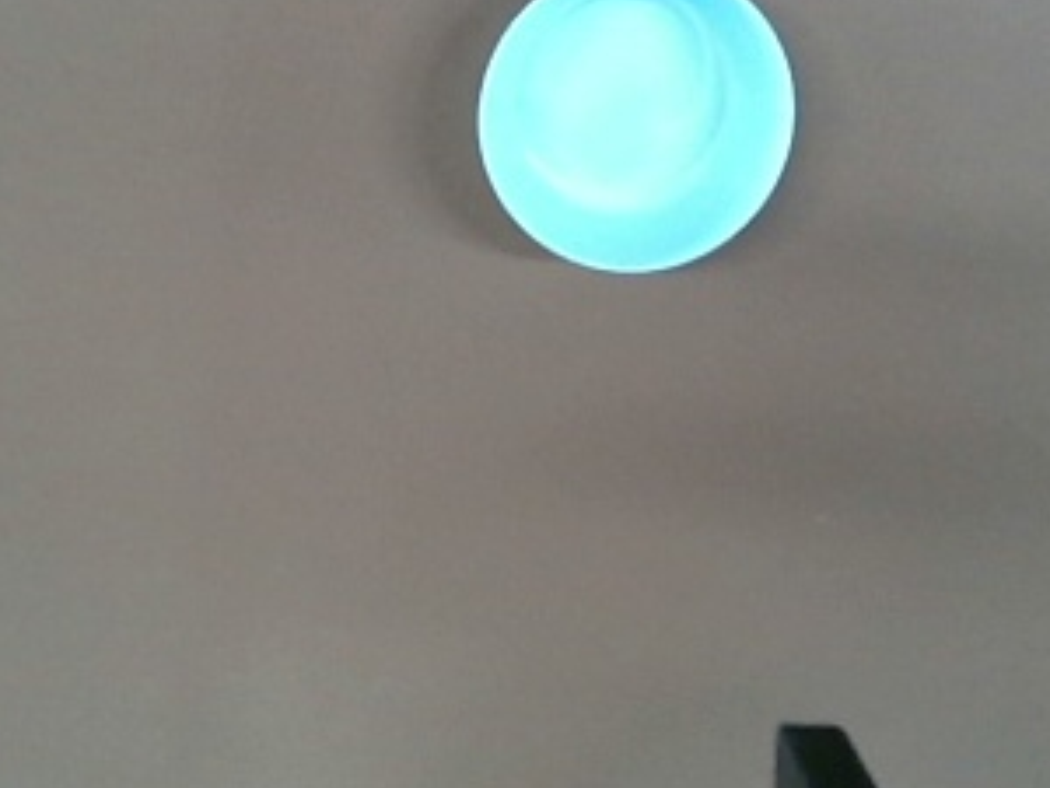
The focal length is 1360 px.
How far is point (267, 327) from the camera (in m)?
0.576
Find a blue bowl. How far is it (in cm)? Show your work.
Position in the image: (635, 113)
Opposite edges: (481, 115), (792, 115)
Size in the image = 792 - 481 = 311 px
Physical size ~ 12.0 cm
Depth = focal length * physical size / size in the image = 1360 * 12.0 / 311 = 52.5 cm
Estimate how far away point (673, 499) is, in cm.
60.6
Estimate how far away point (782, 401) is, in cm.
59.4
